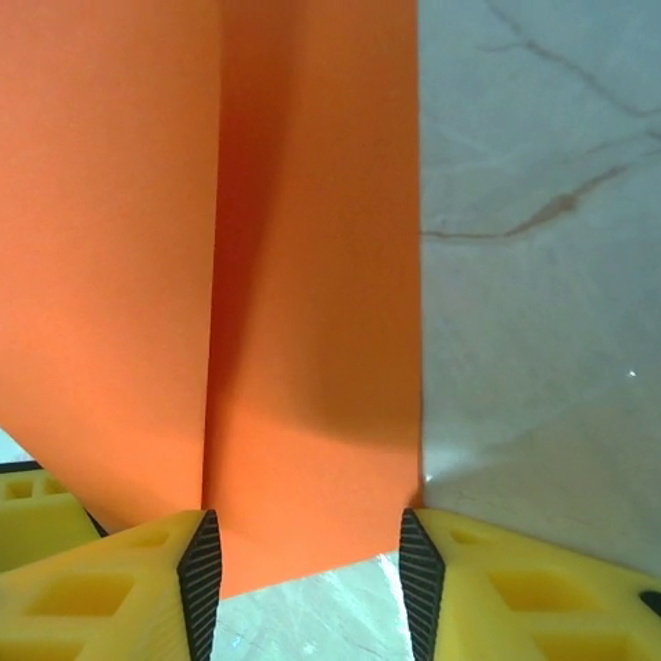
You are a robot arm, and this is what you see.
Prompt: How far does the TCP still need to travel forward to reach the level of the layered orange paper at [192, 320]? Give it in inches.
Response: 0.9 inches.

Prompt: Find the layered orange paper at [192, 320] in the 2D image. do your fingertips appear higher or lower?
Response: Lower.

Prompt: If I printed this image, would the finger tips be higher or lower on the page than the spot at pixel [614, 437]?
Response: Lower.

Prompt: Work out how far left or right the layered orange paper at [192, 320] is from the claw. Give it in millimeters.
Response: Left 21 millimeters.

